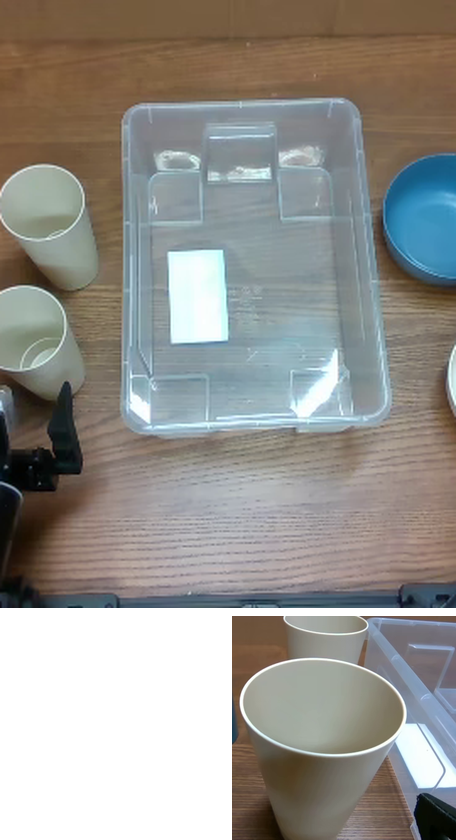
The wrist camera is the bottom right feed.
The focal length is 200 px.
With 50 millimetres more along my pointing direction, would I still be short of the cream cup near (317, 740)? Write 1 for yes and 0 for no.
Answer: 1
